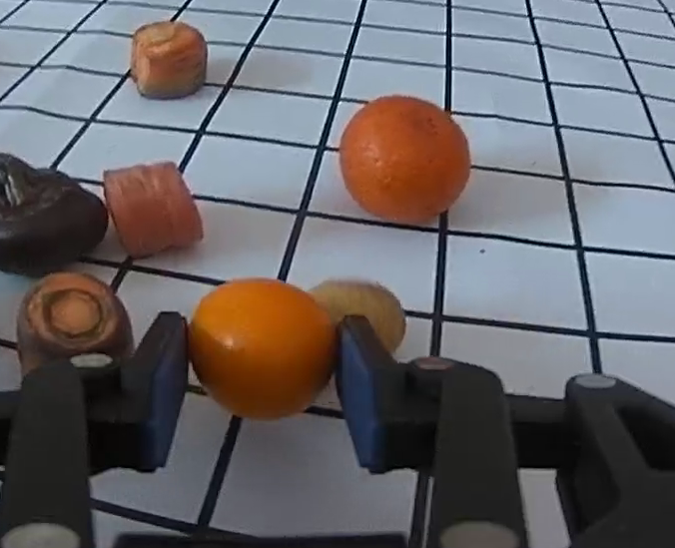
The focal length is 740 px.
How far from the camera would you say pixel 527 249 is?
0.797 feet

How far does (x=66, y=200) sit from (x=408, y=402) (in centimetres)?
14.7

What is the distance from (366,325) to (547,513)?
0.066 metres

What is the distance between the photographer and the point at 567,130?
0.304 metres

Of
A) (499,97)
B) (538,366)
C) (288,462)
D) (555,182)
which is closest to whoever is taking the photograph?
(288,462)

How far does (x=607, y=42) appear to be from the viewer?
376mm

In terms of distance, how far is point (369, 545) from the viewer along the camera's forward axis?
63 mm

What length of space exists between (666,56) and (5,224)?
1.126 feet

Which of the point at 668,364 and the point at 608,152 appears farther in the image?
the point at 608,152

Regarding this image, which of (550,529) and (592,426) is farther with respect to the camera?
(550,529)

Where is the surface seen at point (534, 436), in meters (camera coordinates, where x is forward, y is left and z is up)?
(0.095, -0.026, -0.022)

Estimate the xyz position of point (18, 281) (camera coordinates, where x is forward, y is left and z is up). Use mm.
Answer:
(214, 97, -5)

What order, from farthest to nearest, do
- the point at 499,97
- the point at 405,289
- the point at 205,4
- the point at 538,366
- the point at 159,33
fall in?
the point at 205,4
the point at 499,97
the point at 159,33
the point at 405,289
the point at 538,366

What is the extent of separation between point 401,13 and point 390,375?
31.8 cm

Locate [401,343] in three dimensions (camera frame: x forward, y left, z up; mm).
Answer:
(209, -18, -20)

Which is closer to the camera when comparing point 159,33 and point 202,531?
point 202,531

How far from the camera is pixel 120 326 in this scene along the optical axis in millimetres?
175

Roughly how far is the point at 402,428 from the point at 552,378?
0.114 meters

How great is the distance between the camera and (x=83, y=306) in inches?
6.82

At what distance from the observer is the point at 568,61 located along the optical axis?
354 mm

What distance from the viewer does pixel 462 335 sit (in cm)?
21.3

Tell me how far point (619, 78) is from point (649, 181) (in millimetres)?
92

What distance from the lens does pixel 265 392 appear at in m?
0.135
